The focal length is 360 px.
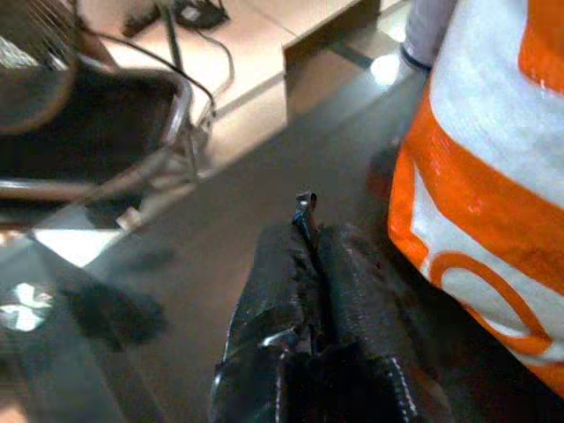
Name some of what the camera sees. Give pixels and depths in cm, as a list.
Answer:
- small metal key [305, 207]: 9.5 cm

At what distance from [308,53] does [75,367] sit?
2.315ft

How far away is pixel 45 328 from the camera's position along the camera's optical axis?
225mm

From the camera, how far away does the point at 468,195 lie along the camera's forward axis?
0.147 m

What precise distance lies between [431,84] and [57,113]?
477 millimetres

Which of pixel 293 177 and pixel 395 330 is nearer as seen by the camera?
pixel 395 330

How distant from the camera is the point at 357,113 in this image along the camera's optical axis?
13.40 inches

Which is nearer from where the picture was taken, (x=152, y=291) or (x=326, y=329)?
(x=326, y=329)

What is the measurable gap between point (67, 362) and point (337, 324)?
22.1 centimetres

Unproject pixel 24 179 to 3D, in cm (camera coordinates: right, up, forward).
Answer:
(-28.4, 3.2, 39.4)

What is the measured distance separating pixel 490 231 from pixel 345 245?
0.096 m

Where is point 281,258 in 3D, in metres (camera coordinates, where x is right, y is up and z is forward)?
(0.000, -0.010, 0.070)

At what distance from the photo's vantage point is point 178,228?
0.294 meters

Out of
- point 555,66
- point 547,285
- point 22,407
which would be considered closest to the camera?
point 555,66

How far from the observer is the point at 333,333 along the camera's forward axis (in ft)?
0.204

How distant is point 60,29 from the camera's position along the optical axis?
1.209ft

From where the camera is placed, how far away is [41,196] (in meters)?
0.390

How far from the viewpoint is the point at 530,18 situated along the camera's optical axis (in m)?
0.108
